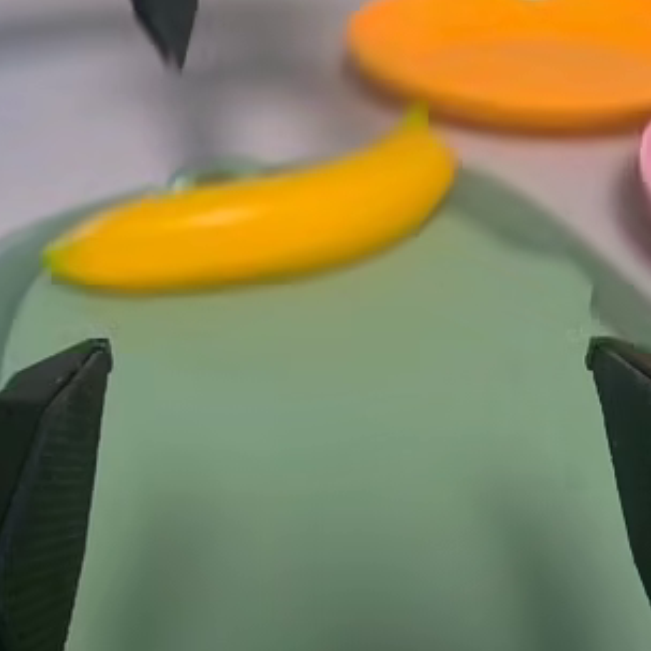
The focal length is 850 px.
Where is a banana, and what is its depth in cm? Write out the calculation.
Pixel: (318, 217)
Edges: (79, 284), (452, 162)
Span in pixels = sqrt((452 - 79)^2 + (284 - 162)^2) = 392 px
True span: about 13.3 cm
Depth = focal length * true span / span in pixels = 850 * 13.3 / 392 = 28.8 cm
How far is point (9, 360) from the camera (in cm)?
24.5
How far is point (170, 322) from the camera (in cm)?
24.7
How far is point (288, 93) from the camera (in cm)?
40.0
